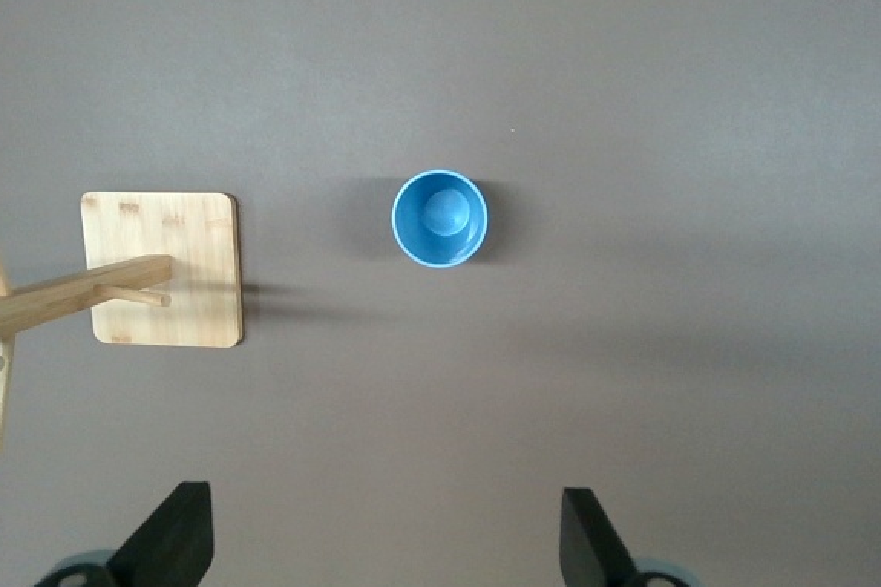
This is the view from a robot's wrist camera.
side shift to align with the cup at (x=442, y=218): right by 2.7cm
the cup at (x=442, y=218) up/down offset (gripper frame): up by 10.1cm
the cup at (x=442, y=218) along-axis offset from fingertips: 43.0cm
